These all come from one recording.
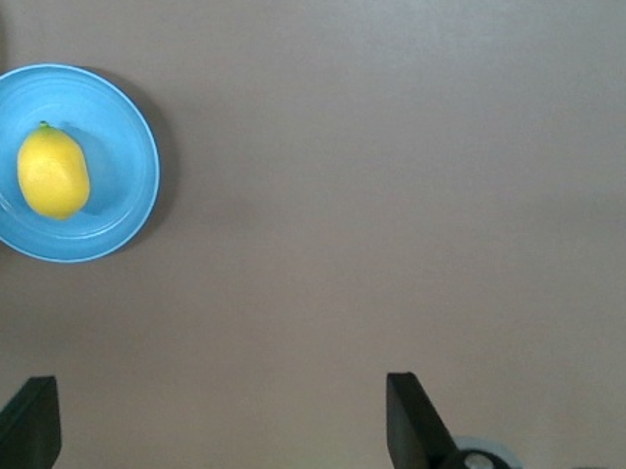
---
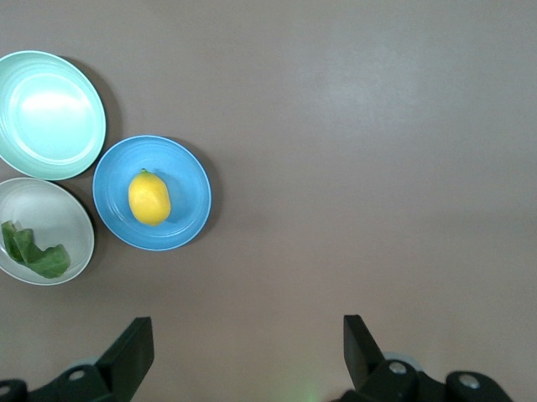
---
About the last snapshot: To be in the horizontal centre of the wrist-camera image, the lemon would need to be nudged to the right.
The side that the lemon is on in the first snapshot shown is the left.
